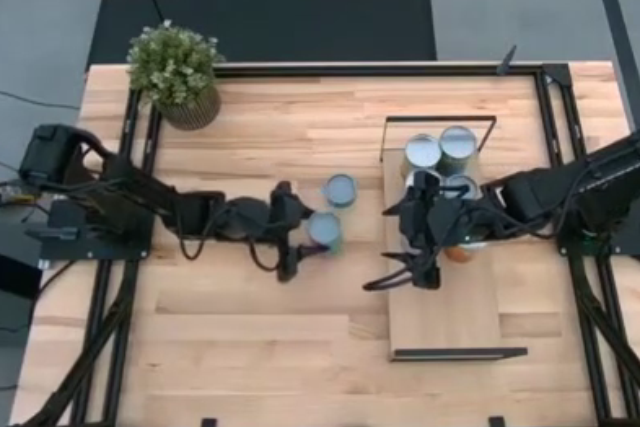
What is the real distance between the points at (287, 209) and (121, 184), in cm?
26.9
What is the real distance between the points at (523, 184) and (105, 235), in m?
0.701
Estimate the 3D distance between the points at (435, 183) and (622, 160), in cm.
27.4
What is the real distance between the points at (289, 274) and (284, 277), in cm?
1.6
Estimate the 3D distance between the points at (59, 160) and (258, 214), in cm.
29.2
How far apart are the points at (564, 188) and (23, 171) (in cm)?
70.7
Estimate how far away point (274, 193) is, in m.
0.899
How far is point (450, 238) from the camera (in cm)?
67.8
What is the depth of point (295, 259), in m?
0.890
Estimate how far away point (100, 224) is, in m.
0.886
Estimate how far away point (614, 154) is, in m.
0.672
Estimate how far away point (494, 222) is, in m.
0.700
